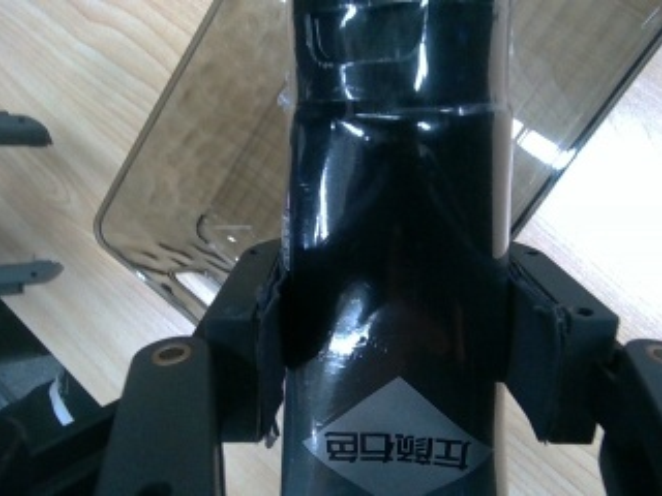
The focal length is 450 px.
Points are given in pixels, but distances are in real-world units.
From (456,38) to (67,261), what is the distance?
1.079 feet

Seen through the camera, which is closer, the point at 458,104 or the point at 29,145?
the point at 458,104

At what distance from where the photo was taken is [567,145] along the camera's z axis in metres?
0.213

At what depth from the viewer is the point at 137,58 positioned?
296mm

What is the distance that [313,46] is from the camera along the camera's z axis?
0.073 meters

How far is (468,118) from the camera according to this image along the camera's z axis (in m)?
0.072

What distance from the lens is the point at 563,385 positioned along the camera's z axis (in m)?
0.071

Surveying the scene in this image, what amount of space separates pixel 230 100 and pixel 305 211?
178 mm

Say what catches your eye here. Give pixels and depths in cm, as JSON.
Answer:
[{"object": "black bottle", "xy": [394, 207], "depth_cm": 7.4}, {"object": "bin", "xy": [214, 156], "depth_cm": 25.4}]

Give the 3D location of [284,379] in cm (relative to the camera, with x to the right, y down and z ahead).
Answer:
(-0.9, 2.5, 8.7)

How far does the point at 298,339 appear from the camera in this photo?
8.4 centimetres

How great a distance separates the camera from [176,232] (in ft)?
0.866

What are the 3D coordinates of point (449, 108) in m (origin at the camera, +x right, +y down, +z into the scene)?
(0.019, -0.022, 0.071)

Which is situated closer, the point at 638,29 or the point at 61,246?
the point at 638,29

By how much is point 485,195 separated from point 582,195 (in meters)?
0.168

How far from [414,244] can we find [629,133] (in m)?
0.189

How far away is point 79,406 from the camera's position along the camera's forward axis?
0.462 meters
